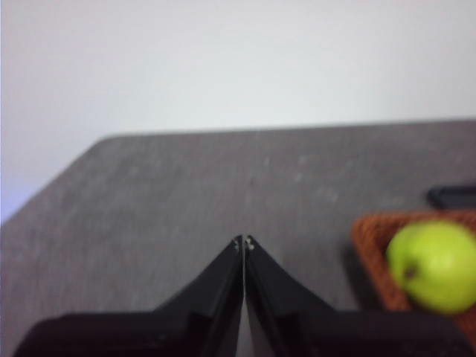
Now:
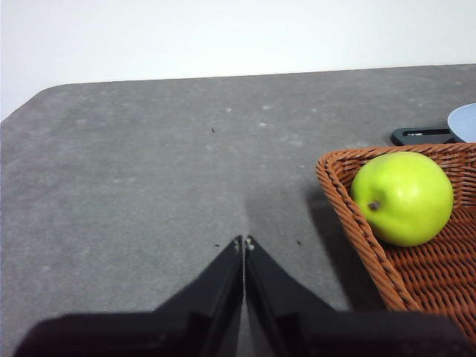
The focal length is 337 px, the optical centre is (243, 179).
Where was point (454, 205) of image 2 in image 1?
out of view
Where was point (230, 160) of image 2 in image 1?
[267, 212]
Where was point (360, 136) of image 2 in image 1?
[396, 192]
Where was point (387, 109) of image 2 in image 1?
[423, 164]
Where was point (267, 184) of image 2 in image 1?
[303, 238]
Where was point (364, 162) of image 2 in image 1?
[399, 229]
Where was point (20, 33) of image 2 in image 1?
[84, 90]
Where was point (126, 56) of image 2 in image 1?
[174, 110]
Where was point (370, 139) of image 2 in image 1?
[407, 195]
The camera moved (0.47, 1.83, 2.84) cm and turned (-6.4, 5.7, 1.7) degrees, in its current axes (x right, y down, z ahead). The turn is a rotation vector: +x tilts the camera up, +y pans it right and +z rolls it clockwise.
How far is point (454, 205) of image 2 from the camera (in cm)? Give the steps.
In image 1: out of view, so can't triangulate
Depth by eye ~ 32.7 cm
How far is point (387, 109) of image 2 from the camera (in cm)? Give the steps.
In image 1: (423, 164)
Lens distortion: small
With the camera's turn undone = (423, 164) rotated by (6.4, -5.7, -1.7) degrees = (383, 123)
Parallax in y = 123 - 109 = 14 px
Pixels from centre = 123 - 179 = -56 px
Depth = (focal length * move down - pixels from centre * move ahead) / parallax = (337 * 1.83 - (-56) * 2.84) / 14 = (616.71 - (-159.04)) / 14 = 775.75 / 14 = 55.4 cm
